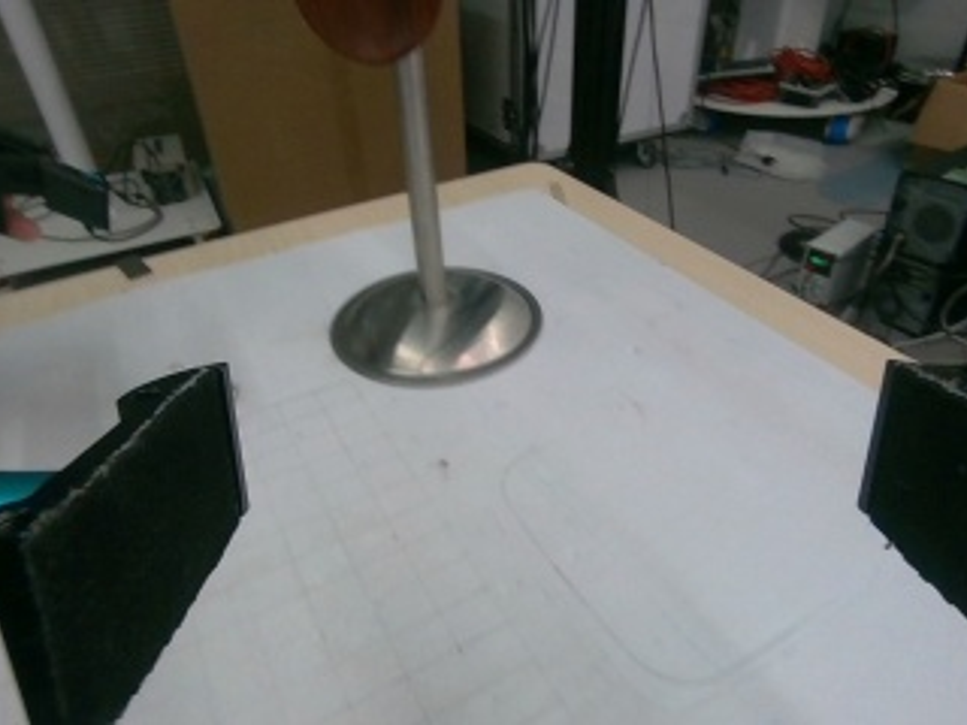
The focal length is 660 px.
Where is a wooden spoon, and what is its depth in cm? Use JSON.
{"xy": [379, 40], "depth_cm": 30.6}
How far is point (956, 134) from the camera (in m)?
2.130
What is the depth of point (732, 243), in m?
1.932
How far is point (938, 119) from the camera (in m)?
2.159
